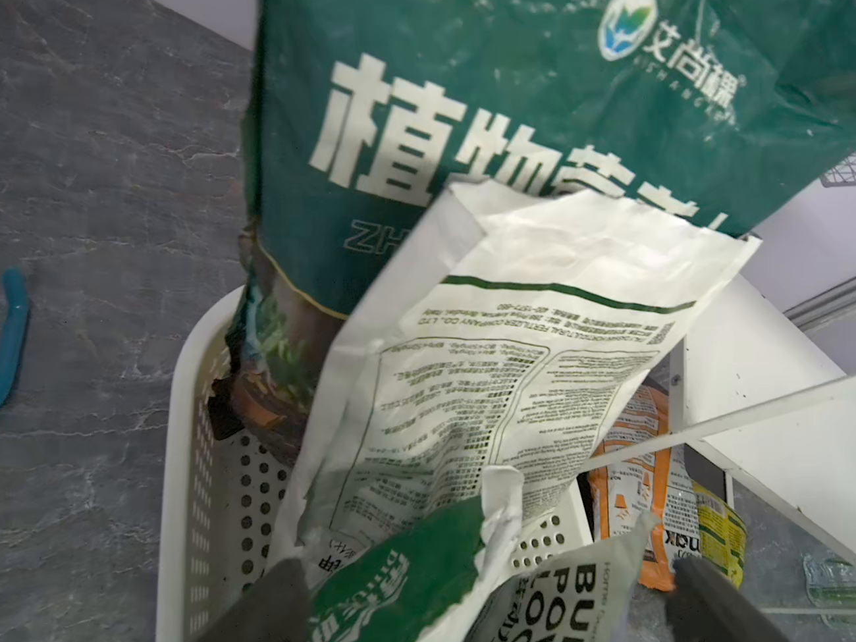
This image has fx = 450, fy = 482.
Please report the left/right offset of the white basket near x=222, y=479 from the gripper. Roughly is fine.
164 mm left
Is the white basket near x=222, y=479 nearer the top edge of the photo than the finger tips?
yes
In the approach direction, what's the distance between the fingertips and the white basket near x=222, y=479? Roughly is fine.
about 146 mm
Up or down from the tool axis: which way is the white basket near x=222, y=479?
down
